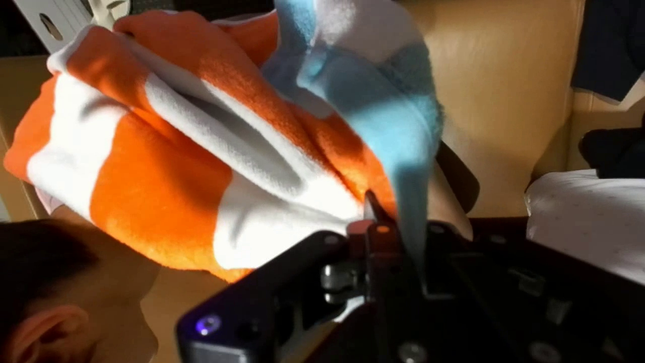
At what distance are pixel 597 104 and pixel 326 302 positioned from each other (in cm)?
78.3

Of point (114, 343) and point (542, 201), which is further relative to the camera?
point (542, 201)

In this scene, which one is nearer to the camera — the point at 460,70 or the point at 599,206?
the point at 599,206

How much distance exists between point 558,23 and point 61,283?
80.1cm

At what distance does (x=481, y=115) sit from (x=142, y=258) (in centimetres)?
65.3

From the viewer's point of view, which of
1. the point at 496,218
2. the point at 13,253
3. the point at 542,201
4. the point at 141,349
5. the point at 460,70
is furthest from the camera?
the point at 496,218

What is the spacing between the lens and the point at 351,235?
13.4 centimetres

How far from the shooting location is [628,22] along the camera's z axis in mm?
599

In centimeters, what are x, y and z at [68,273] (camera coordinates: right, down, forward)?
(-18.3, 6.5, 26.5)

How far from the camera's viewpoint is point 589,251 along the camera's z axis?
49.5cm

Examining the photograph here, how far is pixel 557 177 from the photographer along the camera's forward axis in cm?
71.6

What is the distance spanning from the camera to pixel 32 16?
4.099 ft

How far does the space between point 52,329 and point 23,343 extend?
2.5 centimetres

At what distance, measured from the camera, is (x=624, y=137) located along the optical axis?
64.6 centimetres

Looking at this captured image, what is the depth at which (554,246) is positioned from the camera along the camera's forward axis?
0.544m

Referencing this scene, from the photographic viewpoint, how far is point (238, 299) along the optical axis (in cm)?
9.3

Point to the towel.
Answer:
[166, 172]

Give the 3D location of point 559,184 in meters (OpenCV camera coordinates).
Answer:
(0.430, 0.004, 0.677)
